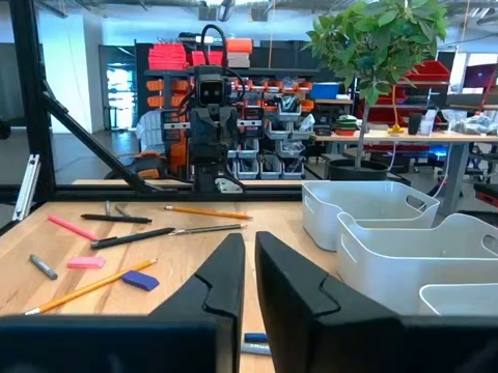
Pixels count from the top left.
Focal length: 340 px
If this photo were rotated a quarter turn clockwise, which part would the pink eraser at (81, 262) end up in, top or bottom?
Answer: Top
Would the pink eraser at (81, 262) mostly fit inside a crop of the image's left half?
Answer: Yes
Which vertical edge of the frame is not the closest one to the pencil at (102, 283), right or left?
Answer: Right
